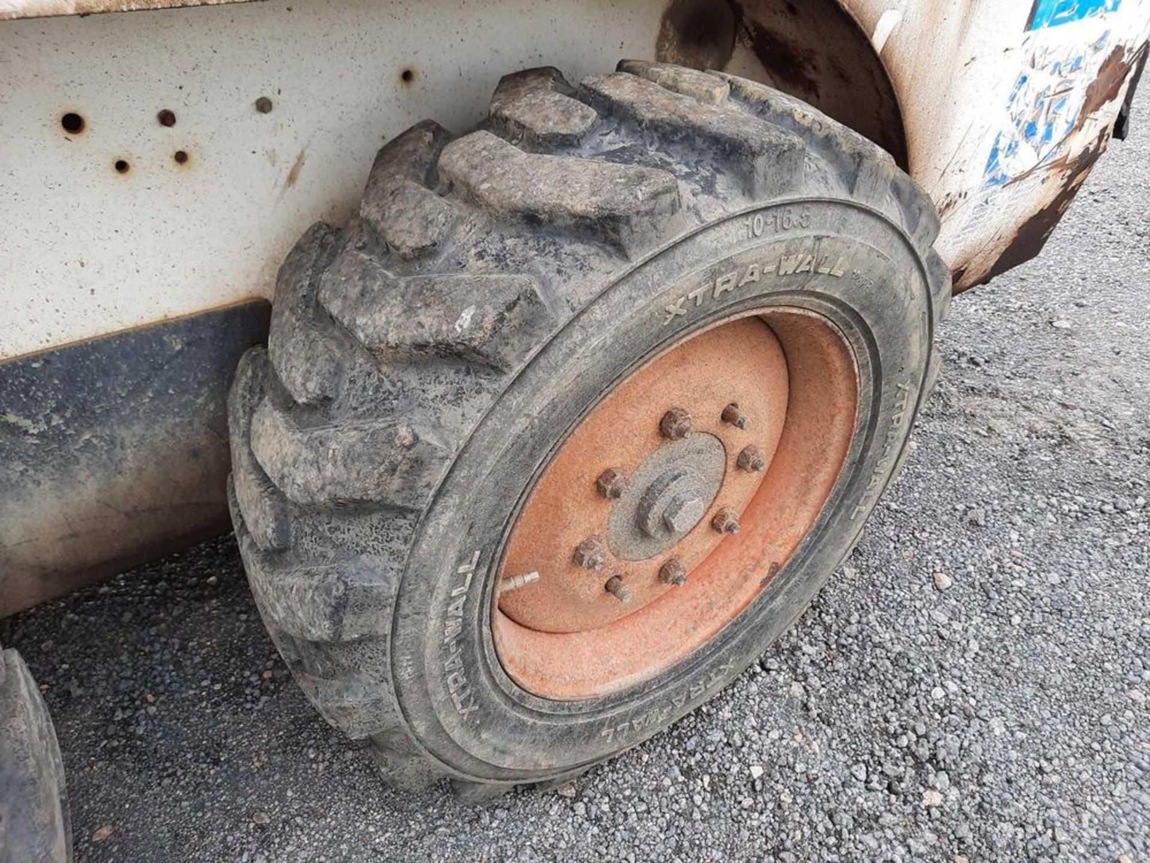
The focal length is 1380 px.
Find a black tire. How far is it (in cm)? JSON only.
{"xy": [512, 373], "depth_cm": 112.3}
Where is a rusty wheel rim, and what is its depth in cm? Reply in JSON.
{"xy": [675, 505], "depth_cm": 140.7}
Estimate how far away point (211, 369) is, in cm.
132.8
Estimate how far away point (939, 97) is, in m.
1.385
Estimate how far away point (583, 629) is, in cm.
147.3
